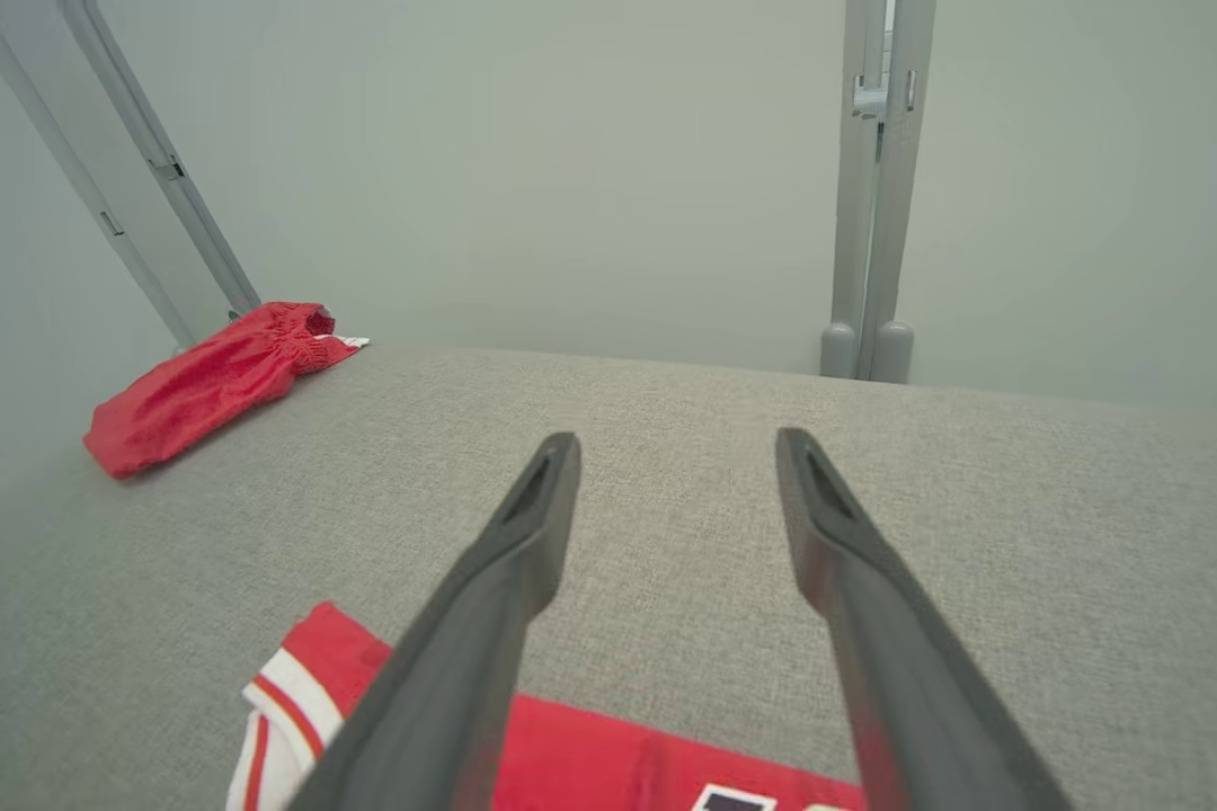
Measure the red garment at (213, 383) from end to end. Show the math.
True size ≈ 23.4 cm
Endpoints: (92, 454), (331, 316)
Apparent size = √((331 - 92)² + (454 - 316)²) = 276 px
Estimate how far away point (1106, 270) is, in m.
0.487
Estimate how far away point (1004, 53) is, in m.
0.435
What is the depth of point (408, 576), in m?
0.257
